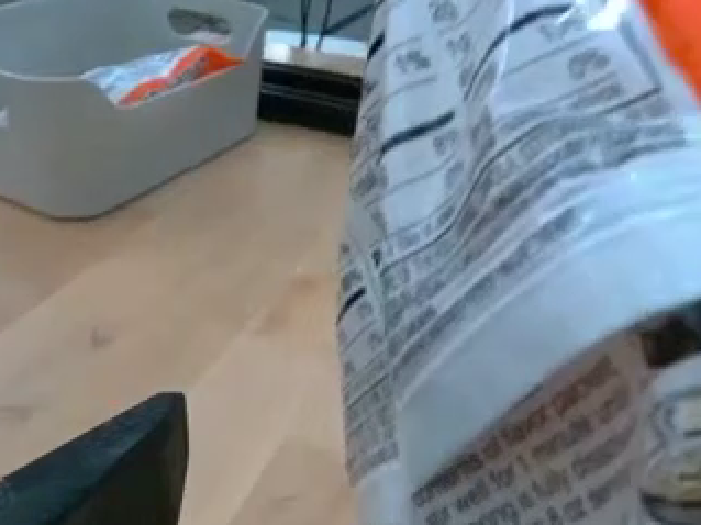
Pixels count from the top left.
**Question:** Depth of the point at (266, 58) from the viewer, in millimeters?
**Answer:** Its depth is about 638 mm.

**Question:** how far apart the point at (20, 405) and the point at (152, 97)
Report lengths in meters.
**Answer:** About 0.206 m apart.

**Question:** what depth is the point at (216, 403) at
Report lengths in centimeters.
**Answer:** 27.7 cm from the camera.

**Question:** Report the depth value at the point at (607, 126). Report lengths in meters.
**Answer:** Looks like 0.062 m.

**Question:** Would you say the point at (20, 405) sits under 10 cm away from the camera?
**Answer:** no

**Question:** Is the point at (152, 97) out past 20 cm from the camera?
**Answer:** yes

